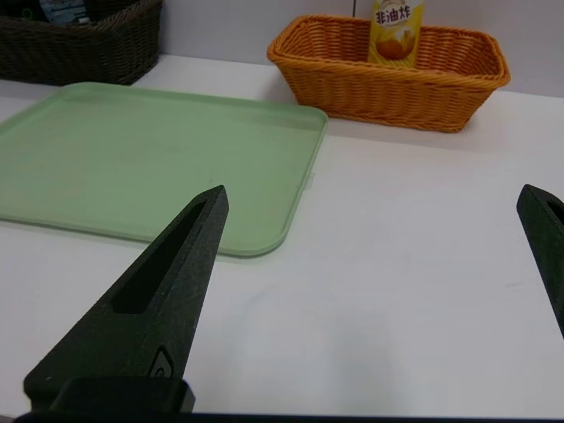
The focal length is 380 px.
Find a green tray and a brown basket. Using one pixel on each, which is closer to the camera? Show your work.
Green tray: pixel (96, 163), depth ≈ 41.8 cm
Brown basket: pixel (427, 97), depth ≈ 46.2 cm
Compare the depths: 41.8 < 46.2
Closer: green tray
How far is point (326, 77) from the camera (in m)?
0.460
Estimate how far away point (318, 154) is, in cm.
45.5
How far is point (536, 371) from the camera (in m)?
0.265
